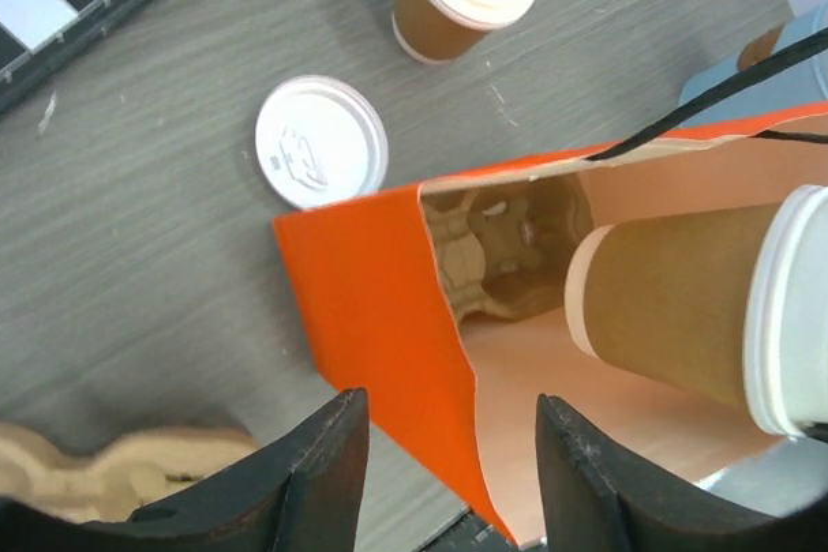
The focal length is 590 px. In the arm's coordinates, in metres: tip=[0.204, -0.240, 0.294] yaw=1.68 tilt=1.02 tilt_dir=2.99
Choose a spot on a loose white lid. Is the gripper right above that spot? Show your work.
Loose white lid: at (322, 141)
Where the gripper would land: (295, 393)
Error right in the picture: about 0.011 m
Error up in the picture: about 0.176 m
Picture right, in the arm's axes = (cos(yaw), sin(yaw)) = (cos(1.68), sin(1.68)) = (-0.109, 0.994)
Picture up, in the arm's axes = (-sin(yaw), cos(yaw)) = (-0.994, -0.109)
Move = error right * picture right + error up * picture up = 0.011 * (-0.109, 0.994) + 0.176 * (-0.994, -0.109) = (-0.176, -0.008) m
Target = tip + move = (0.204, -0.240) + (-0.176, -0.008) = (0.028, -0.248) m
Length of the move = sqrt((-0.176)^2 + (-0.008)^2) = 0.176 m
Lined up (within 0.02 m)? 0.176 >= 0.02, so no
